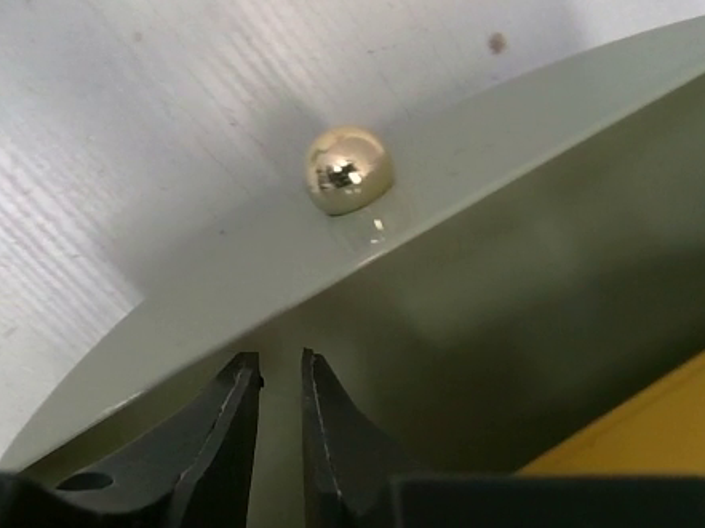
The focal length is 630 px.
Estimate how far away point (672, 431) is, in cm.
14.4
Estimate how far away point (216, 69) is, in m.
0.198
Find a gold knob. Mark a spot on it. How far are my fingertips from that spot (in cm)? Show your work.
Where the fingertips would meet: pixel (279, 367), depth ~ 14.9 cm
Gold knob: pixel (349, 172), depth ~ 15.5 cm
Forward = object depth - fingertip depth = 15.5 - 14.9 = 0.6 cm
Right of the fingertips ~ 1.7 cm
Down from the fingertips ~ -4.8 cm
Straight-line distance = sqrt(forward**2 + right**2 + down**2) = sqrt(0.6**2 + 1.7**2 + (-4.8)**2) = 5.1 cm
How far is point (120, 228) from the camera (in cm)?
21.1
